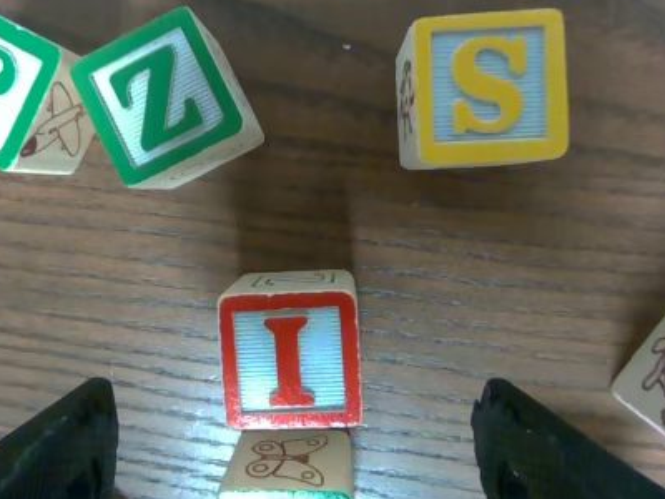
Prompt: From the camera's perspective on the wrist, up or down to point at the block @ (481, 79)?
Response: up

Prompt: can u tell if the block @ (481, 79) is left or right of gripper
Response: right

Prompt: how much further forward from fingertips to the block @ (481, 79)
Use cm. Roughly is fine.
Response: roughly 4 cm

